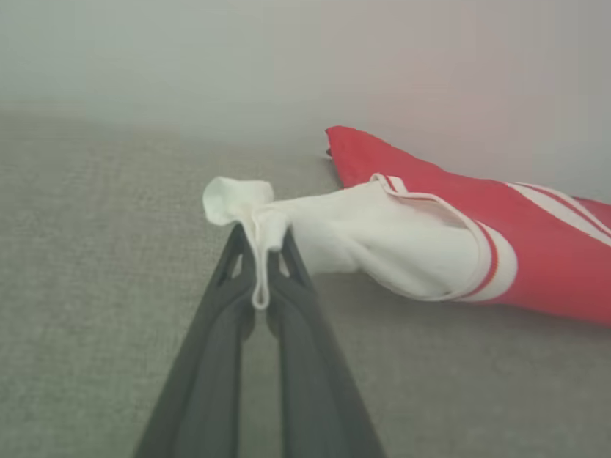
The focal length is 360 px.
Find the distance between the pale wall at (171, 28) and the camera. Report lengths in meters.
0.340 m.

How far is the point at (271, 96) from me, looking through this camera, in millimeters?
The depth is 396 mm.

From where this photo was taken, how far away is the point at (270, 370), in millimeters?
Roughly 143 mm from the viewpoint.

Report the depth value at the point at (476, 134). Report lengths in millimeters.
It's 440 mm away.

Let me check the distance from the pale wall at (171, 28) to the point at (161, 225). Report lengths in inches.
Somewhere around 10.2 in.

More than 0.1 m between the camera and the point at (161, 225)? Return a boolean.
True

